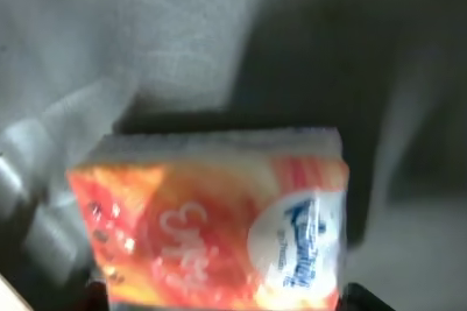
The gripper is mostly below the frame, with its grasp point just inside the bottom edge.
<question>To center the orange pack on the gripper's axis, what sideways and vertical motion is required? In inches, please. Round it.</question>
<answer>Needs 0 inches to the left and 1 inch up to point at the orange pack.</answer>
